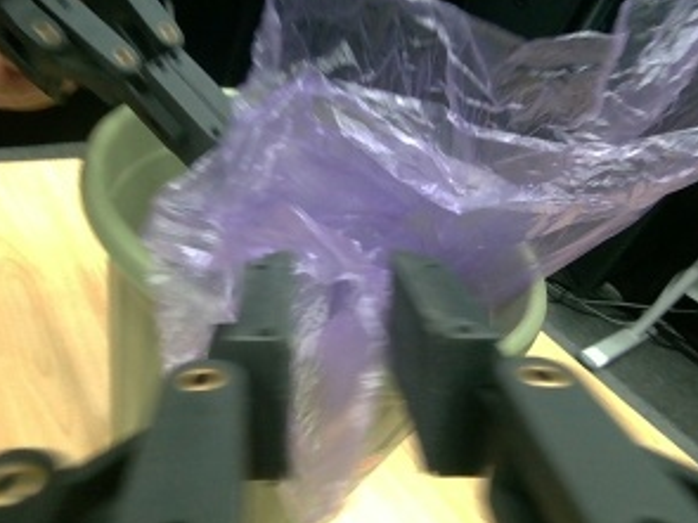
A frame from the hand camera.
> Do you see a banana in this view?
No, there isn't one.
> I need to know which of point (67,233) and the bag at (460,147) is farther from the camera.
point (67,233)
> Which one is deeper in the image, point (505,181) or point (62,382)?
point (62,382)
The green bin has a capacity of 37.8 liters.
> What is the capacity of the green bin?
The green bin has a capacity of 37.8 liters.
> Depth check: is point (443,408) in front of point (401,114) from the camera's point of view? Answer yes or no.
Yes
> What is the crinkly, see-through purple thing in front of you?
It is a thin plastic bag.
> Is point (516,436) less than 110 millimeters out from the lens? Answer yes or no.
Yes
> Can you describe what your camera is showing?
Dark gripper fingers are at a translucent purple plastic bag draped over a green bin on a light wooden surface, with another gripper reaching in from the upper left.
